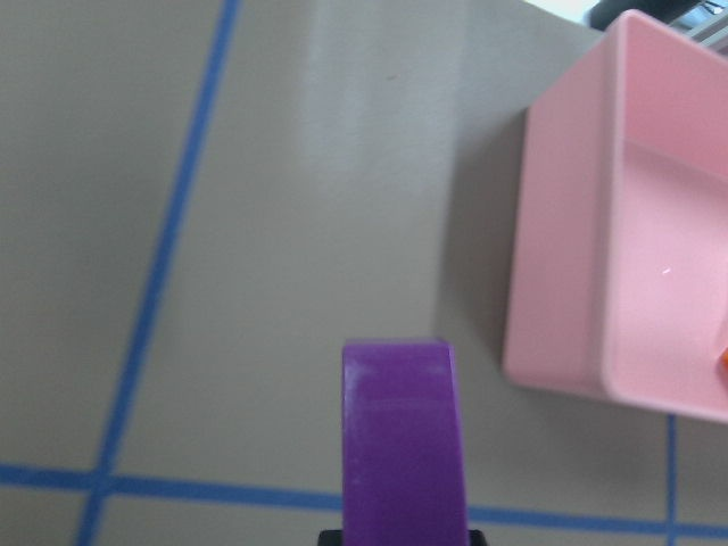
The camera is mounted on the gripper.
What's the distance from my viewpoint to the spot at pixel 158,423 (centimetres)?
28.9 cm
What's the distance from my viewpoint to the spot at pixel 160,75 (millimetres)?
324 mm
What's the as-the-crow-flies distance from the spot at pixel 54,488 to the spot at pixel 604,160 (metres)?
0.352 m
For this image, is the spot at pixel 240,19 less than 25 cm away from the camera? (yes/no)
no
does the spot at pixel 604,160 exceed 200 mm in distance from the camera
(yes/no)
yes
